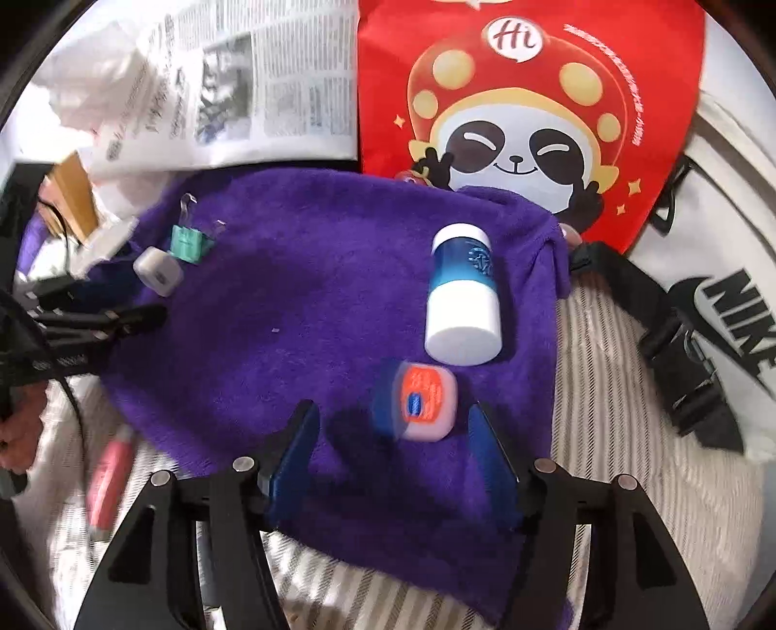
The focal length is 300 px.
Question: In the real world, how wide is the bottle?
[A] 107 millimeters
[B] 34 millimeters
[C] 19 millimeters
[D] 60 millimeters
Answer: B

Question: Which has the lower depth value, the purple towel or the smeared tin?
[A] the smeared tin
[B] the purple towel
Answer: A

Question: For this image, determine the depth of the bottle.
[A] 205 millimeters
[B] 133 millimeters
Answer: B

Question: Say how far the bottle seen at x=463, y=295 is from the purple towel seen at x=300, y=314.
[A] 92 millimeters
[B] 165 millimeters
Answer: A

